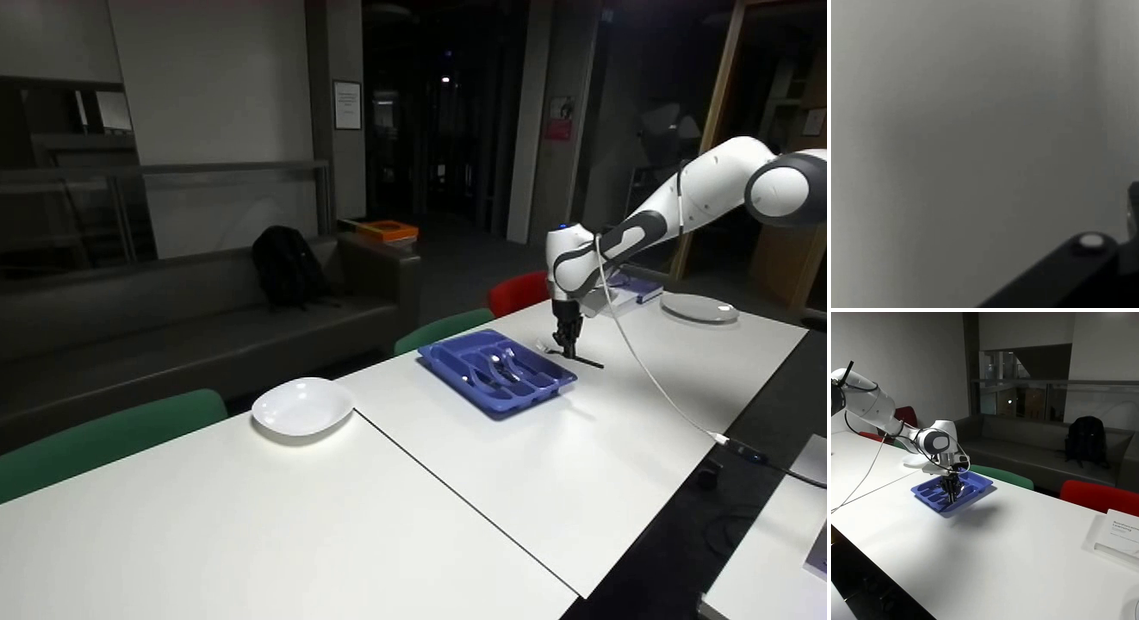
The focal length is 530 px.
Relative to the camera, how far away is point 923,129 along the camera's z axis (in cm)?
26.4

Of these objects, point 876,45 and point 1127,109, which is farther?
point 876,45

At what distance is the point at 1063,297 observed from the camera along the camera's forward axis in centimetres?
10.2

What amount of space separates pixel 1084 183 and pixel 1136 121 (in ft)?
0.12

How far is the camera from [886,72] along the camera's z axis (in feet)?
0.86

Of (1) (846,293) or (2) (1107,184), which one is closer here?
(2) (1107,184)

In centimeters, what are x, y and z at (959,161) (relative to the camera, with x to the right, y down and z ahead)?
(-1.1, 0.3, 26.2)

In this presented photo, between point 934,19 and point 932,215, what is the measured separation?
95 mm

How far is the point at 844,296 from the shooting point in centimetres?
29.8

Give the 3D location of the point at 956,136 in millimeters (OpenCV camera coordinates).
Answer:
(-12, -8, 259)

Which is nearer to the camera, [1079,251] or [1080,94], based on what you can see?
[1079,251]

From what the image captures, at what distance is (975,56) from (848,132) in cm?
7.5

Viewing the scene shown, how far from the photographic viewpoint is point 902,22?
25.5 centimetres

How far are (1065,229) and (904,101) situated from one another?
9.8 centimetres

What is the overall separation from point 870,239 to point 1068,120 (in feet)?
0.39

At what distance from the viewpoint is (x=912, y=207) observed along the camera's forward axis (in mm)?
275

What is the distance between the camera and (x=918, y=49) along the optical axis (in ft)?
0.84

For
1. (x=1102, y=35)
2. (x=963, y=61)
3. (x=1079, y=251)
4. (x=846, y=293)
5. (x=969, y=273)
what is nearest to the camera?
(x=1079, y=251)

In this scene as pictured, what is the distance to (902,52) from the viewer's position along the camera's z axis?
0.26 m

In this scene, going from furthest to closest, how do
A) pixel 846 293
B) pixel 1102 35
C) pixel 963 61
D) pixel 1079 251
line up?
pixel 846 293 → pixel 963 61 → pixel 1102 35 → pixel 1079 251

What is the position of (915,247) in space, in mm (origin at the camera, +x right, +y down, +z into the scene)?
(-34, 47, 279)

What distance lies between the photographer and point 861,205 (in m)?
0.28

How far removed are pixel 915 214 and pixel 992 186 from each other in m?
0.04
